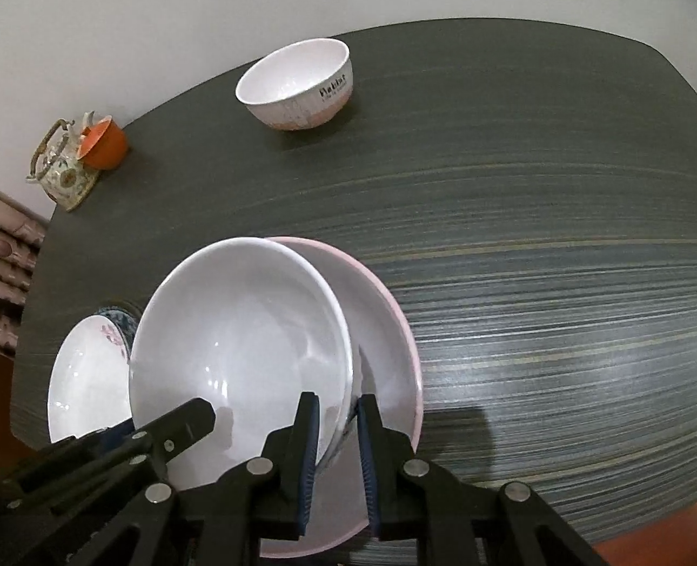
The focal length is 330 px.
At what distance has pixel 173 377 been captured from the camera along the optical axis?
14.9 cm

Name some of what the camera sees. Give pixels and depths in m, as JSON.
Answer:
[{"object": "bowl", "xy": [239, 362], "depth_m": 0.167}]

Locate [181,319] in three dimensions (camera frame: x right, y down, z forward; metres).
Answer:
(-0.084, 0.017, 0.151)

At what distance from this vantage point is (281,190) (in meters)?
0.277

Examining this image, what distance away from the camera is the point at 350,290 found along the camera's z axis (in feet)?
0.467

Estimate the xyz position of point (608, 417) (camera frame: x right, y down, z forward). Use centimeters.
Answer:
(15.5, 7.4, 14.0)

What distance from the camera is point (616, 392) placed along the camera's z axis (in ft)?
0.473

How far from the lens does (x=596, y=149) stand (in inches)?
8.49

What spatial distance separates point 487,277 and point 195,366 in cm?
18.0

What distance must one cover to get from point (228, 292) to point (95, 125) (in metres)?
0.469

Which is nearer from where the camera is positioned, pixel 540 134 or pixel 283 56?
pixel 540 134

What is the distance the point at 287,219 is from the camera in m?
0.261

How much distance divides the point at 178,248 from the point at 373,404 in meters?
0.259

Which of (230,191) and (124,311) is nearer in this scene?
(124,311)

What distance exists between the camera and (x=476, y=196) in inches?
8.85

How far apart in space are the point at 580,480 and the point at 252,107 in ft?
1.199

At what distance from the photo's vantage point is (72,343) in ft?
0.805

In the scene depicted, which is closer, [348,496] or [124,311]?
[348,496]
